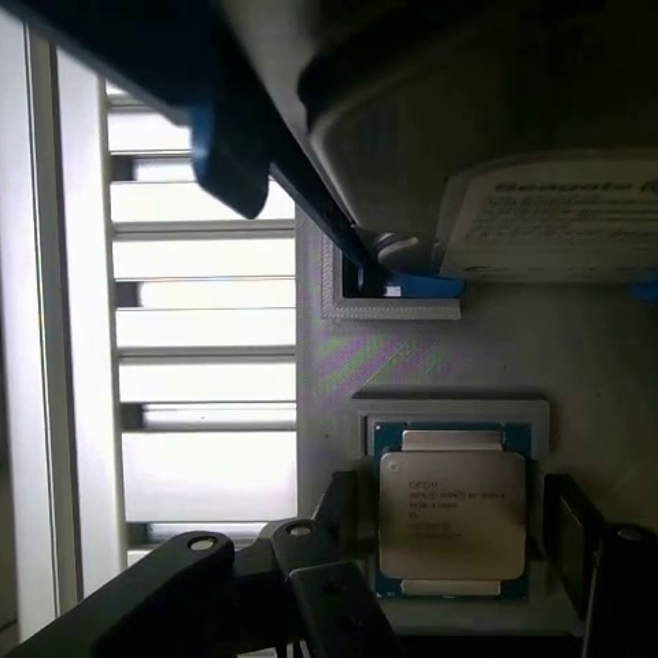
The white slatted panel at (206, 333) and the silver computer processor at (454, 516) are 96 millimetres apart.
